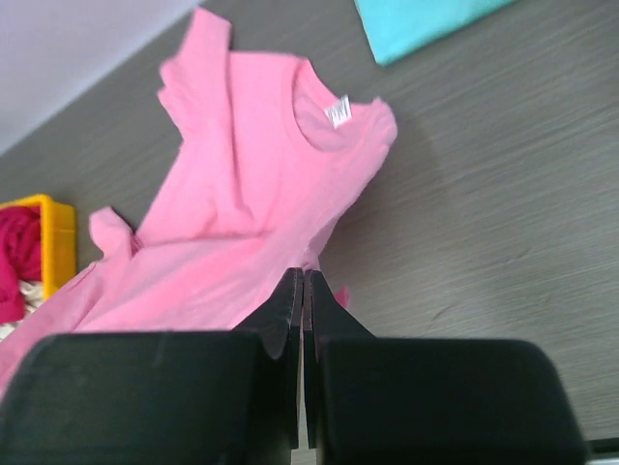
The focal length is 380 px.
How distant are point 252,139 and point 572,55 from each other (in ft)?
1.253

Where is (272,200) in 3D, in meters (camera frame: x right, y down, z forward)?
(-0.052, -0.043, 0.514)

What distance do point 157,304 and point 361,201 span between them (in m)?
0.336

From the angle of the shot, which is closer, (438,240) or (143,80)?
(438,240)

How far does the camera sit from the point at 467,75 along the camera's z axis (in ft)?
1.376

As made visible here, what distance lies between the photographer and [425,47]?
44.1 cm

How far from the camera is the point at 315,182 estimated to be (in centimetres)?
48.8

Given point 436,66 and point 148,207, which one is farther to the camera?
point 148,207

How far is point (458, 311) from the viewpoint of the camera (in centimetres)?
41.2

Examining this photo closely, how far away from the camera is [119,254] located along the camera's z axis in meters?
0.613

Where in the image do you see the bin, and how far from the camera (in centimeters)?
(58, 242), 65.1 centimeters

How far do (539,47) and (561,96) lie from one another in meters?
0.058

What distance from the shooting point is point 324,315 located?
0.095 metres

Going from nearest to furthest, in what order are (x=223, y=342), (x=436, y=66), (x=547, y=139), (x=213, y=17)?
(x=223, y=342) < (x=547, y=139) < (x=436, y=66) < (x=213, y=17)

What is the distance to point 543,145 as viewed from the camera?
385 mm

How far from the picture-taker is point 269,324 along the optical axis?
89mm

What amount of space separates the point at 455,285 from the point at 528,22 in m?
0.289

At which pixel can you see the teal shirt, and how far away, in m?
(416,24), 0.426 m

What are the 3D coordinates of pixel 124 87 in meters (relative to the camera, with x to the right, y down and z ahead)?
(-0.327, -0.252, 0.657)

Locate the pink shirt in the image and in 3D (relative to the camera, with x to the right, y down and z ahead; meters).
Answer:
[251,184], at (-0.083, -0.066, 0.531)
